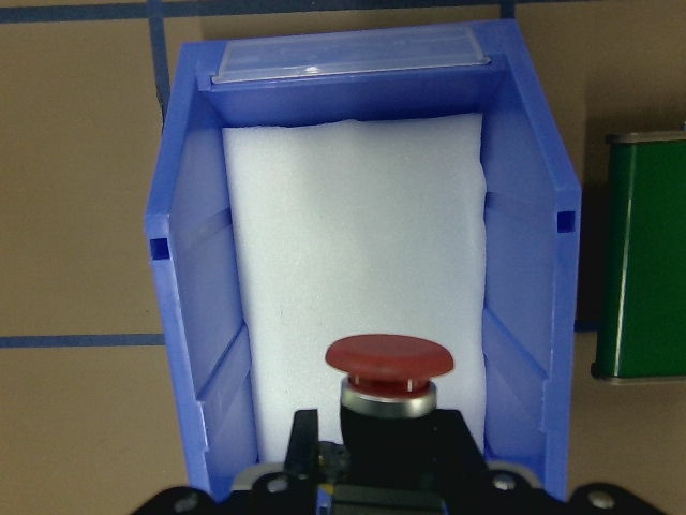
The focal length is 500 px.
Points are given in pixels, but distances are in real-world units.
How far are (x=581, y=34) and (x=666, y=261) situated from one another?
6.44 inches

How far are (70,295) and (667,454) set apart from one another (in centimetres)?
50.3

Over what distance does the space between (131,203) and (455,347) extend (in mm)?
259

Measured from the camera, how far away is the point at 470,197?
0.334 m

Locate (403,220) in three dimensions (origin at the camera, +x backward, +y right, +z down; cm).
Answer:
(-33.7, 3.9, -2.7)

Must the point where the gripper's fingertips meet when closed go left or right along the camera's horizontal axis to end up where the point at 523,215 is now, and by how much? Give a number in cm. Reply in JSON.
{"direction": "right", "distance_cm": 8.5}

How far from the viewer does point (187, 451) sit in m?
0.265

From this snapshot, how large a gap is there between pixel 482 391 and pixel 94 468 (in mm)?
325

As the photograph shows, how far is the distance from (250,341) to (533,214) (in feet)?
0.688

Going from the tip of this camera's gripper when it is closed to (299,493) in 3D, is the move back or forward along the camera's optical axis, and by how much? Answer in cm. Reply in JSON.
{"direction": "back", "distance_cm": 4.9}

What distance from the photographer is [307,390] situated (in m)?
0.365

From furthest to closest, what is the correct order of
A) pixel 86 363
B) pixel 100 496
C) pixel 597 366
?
pixel 100 496
pixel 86 363
pixel 597 366

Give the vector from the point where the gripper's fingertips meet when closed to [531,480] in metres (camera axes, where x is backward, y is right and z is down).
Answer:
(0.051, 0.028, -0.009)

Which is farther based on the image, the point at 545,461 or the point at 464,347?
the point at 464,347

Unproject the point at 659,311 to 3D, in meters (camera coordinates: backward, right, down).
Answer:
(-0.314, 0.199, 0.033)

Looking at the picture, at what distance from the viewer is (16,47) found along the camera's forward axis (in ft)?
1.119

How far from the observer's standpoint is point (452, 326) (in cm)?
35.6

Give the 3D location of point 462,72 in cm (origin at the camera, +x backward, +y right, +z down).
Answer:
(-28.4, 6.7, -10.7)

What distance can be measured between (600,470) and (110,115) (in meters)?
0.479

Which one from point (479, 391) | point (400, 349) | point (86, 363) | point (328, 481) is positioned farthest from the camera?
point (86, 363)

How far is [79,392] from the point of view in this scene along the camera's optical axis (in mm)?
400

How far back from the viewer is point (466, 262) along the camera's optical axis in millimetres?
345

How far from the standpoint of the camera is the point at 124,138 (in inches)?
14.00

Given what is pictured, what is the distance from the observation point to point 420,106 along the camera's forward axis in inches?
12.40

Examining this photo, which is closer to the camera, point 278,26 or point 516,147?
point 516,147

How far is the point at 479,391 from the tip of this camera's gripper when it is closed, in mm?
227

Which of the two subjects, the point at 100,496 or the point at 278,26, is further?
the point at 100,496
